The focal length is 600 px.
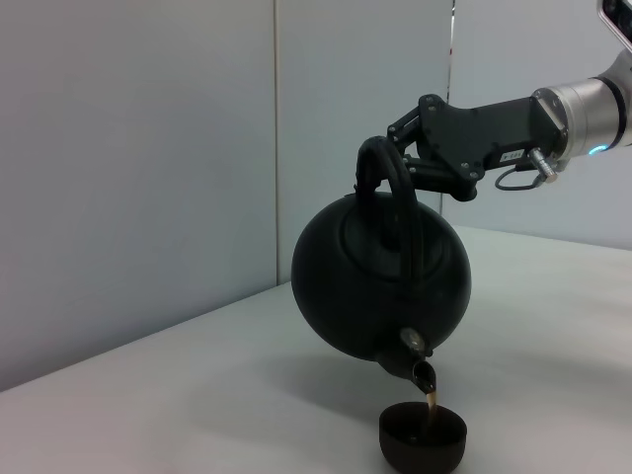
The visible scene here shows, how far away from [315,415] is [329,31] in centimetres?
45.5

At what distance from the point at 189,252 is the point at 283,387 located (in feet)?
0.622

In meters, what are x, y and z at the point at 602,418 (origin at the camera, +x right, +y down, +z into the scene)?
(0.202, 0.123, 0.418)

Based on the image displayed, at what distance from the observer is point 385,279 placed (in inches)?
14.43

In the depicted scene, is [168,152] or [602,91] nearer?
[602,91]

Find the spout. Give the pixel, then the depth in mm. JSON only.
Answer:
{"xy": [423, 371], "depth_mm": 356}

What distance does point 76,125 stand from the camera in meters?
0.478

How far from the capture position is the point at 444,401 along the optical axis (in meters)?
0.441

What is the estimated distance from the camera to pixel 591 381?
0.470 m

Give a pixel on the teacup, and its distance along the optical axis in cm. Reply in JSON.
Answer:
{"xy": [423, 437], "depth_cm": 38.1}

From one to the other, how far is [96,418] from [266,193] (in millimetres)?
311

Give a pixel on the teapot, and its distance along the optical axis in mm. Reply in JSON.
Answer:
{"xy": [379, 280], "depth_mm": 367}

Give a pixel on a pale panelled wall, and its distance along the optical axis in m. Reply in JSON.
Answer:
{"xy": [138, 149], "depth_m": 0.524}

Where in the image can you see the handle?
(390,168)

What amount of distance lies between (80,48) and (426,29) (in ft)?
1.783

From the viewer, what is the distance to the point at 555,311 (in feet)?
2.024

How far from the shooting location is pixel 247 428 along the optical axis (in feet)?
1.335

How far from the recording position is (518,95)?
89.3 cm

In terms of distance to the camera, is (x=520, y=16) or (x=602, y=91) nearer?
(x=602, y=91)

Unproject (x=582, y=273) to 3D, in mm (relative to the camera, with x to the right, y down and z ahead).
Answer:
(333, 41, 741)

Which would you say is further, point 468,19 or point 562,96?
point 468,19

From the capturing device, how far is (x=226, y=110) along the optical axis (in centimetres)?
59.4
